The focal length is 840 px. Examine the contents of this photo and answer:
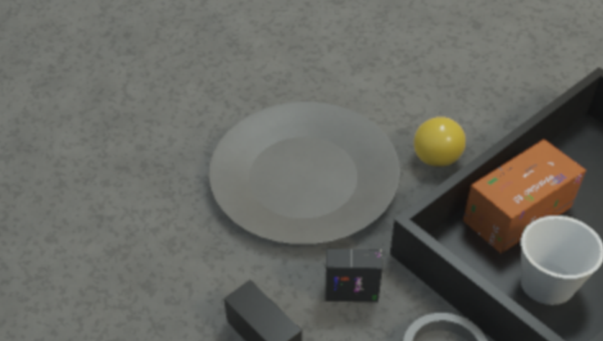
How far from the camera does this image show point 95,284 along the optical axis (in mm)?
1068

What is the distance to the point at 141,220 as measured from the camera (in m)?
1.137

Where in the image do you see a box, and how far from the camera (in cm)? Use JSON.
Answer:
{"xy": [521, 194], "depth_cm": 106.6}

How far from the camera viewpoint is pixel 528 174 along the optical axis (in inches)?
42.77

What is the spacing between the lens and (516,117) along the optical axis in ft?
4.119

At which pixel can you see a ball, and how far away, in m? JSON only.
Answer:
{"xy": [439, 141], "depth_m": 1.148}

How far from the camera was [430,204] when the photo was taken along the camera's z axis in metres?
1.061

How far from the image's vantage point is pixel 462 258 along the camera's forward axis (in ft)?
3.587

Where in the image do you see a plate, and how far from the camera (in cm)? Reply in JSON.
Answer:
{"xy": [303, 172], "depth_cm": 118.6}

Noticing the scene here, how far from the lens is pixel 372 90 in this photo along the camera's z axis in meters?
1.295
